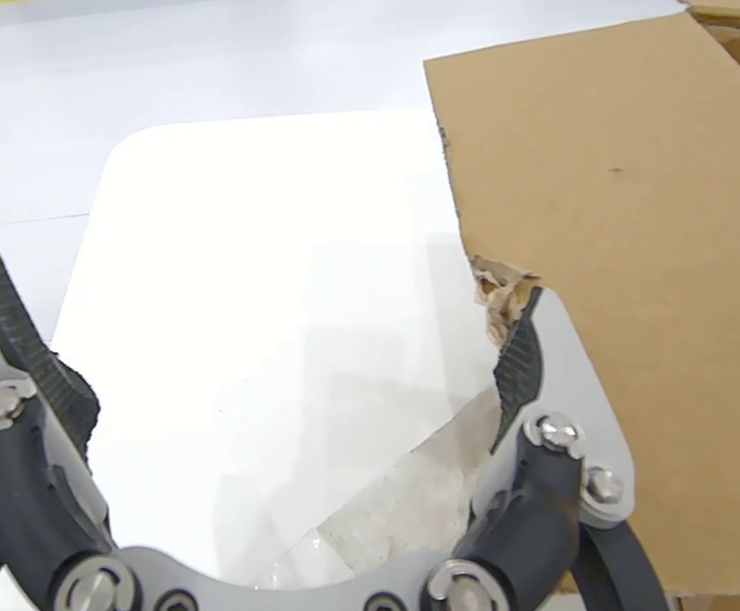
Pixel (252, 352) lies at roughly 31 cm from the camera.
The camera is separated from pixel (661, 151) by 20 cm.
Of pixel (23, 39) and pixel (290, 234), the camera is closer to pixel (290, 234).
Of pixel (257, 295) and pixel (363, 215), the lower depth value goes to pixel (257, 295).
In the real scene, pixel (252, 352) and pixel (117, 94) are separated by 179 cm, point to point.
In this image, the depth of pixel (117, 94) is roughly 166 cm.
